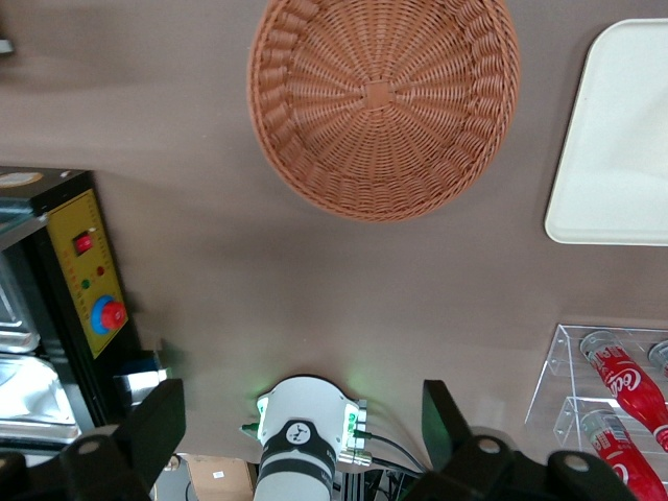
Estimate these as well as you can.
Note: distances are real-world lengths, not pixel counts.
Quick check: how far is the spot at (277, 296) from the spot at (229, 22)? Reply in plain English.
A string stretched from the spot at (277, 296) to the spot at (229, 22) would measure 383 mm.
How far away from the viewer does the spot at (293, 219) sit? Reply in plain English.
The spot at (293, 219) is at a depth of 581 mm.
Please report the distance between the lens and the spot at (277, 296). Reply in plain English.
The spot at (277, 296) appears at a camera distance of 647 mm.
